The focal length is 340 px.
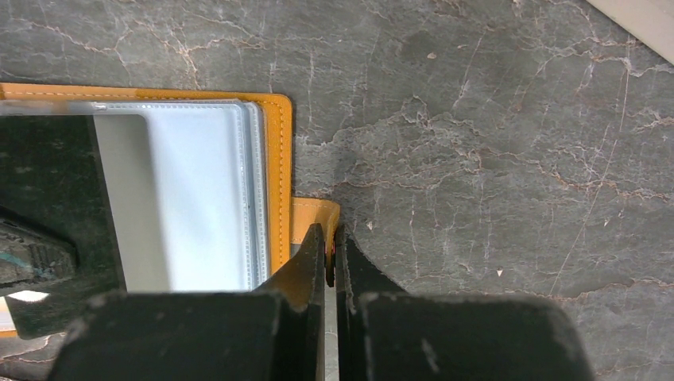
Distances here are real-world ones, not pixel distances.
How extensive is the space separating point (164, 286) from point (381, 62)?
0.426 ft

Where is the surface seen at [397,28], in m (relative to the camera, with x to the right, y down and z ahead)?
(0.024, -0.063, 0.132)

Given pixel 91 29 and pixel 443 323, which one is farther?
pixel 91 29

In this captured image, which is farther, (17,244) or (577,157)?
(577,157)

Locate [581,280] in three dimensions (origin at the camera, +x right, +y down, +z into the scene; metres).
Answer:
(0.128, 0.046, 0.177)

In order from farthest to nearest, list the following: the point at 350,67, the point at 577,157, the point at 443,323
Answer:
the point at 577,157 → the point at 350,67 → the point at 443,323

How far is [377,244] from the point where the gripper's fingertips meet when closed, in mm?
24

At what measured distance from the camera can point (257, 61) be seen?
0.13 metres

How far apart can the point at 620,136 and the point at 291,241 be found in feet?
0.51

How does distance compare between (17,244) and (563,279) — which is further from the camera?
(563,279)

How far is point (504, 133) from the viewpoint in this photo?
0.15 metres

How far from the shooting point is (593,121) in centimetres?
15.1

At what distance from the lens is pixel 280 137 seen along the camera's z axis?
13.8 cm

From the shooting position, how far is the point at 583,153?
15.5cm

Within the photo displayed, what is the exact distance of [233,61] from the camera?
130 mm

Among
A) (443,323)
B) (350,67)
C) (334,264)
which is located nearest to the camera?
(443,323)

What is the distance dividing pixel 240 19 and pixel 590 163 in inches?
6.47

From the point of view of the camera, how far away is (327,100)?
0.14m

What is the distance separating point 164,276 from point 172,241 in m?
0.02

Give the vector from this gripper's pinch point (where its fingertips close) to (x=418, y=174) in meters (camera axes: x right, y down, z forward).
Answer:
(0.038, -0.024, 0.001)

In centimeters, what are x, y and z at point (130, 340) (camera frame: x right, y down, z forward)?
(-1.9, 1.4, 3.2)

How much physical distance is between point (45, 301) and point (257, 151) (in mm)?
97

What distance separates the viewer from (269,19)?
12.7 cm

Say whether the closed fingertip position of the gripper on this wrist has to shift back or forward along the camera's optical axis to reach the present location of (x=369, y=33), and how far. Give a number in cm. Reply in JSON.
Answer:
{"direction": "back", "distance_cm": 1.8}

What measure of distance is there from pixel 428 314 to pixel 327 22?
0.12 metres

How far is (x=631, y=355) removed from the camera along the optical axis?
19.7 centimetres

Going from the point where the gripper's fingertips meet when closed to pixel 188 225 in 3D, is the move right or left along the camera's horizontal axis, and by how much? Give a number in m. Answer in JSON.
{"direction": "left", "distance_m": 0.058}
